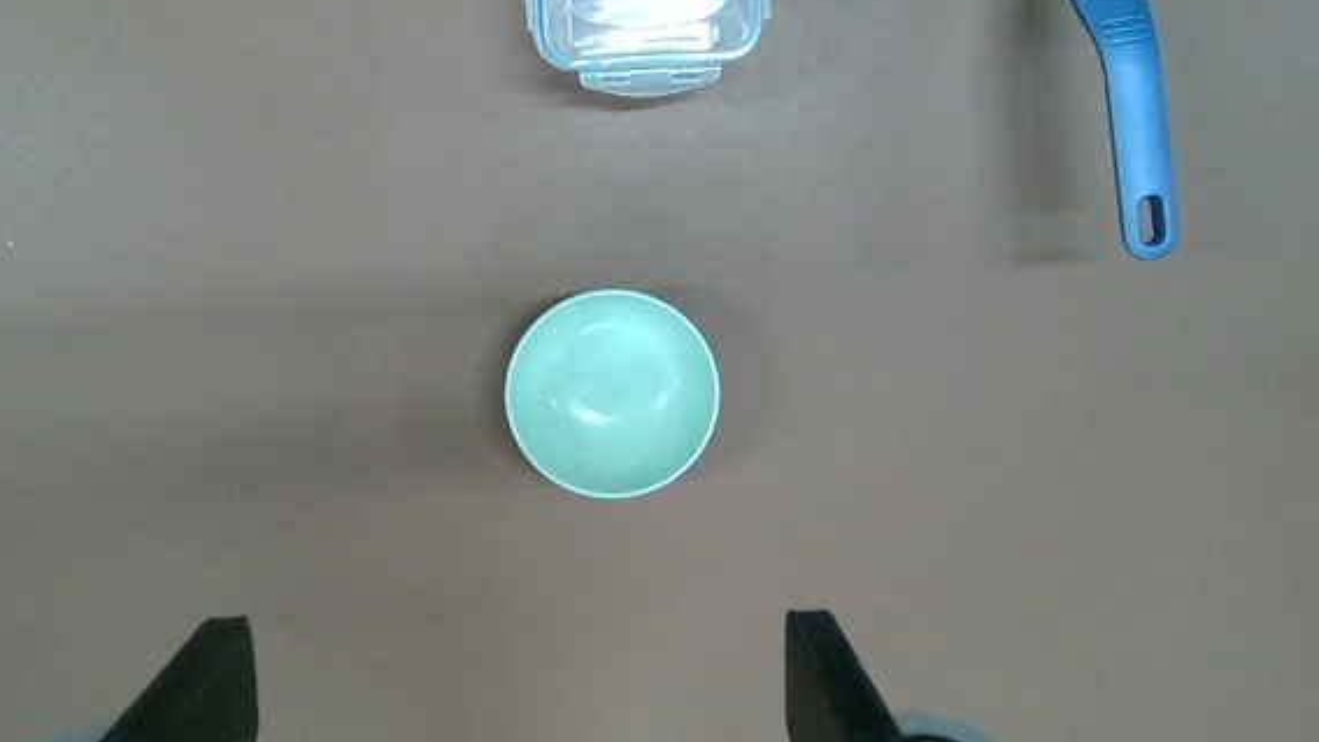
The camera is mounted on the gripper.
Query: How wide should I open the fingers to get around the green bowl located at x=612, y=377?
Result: 0.138 m.
